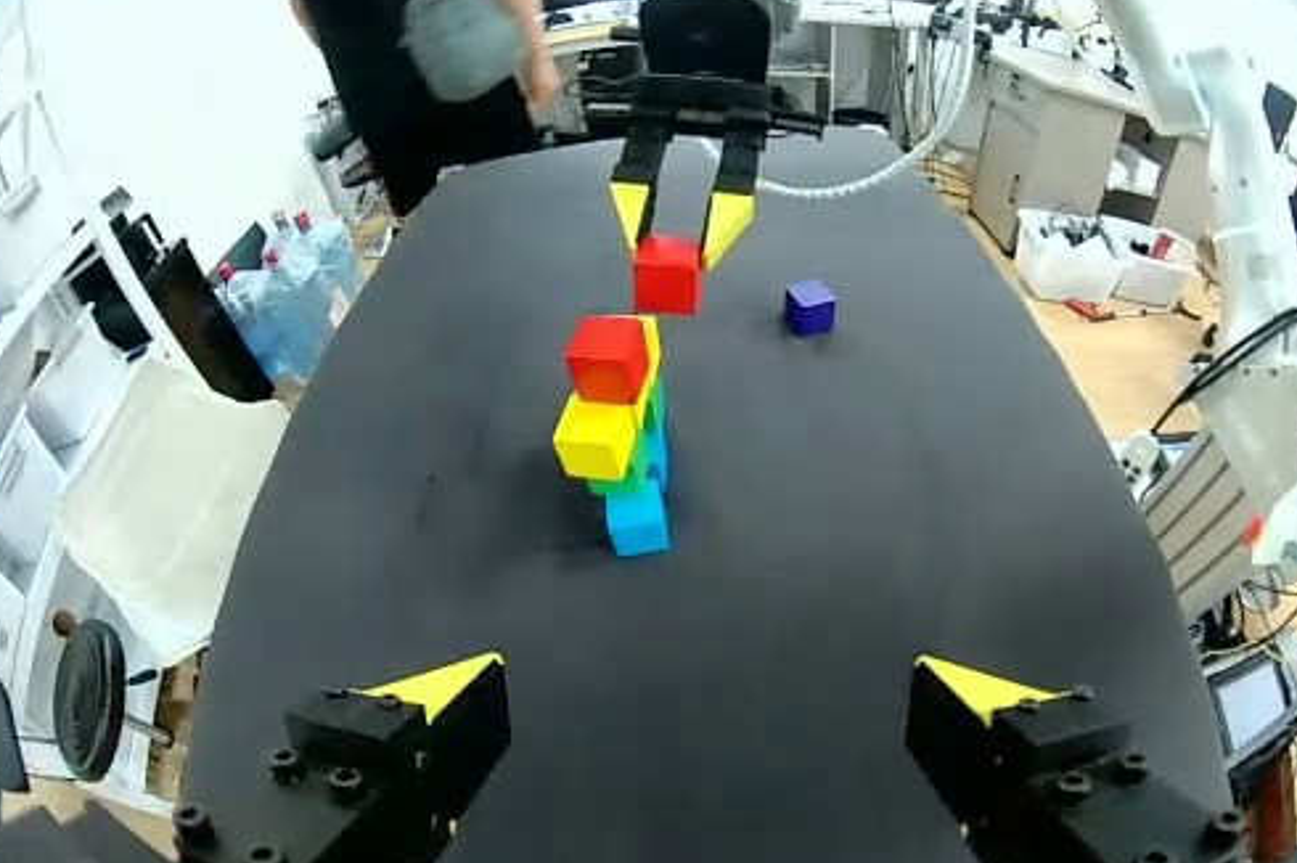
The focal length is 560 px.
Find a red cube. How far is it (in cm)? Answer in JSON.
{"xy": [607, 356], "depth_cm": 24.4}
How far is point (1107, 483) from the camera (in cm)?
32.3
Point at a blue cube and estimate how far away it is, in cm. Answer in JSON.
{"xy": [636, 514], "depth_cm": 29.7}
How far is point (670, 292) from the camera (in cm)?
26.1
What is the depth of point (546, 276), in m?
0.501
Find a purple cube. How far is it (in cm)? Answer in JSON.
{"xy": [813, 305], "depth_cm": 40.2}
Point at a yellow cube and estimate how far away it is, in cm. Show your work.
Position in the image: (594, 435)
Edge pixels: (557, 433), (633, 447)
Apparent span = √((633 - 557)² + (447 - 433)²) = 77 px
Real span ≈ 3.7 cm
Depth = focal length · real span / apparent span = 560 · 3.7 / 77 = 26.9 cm
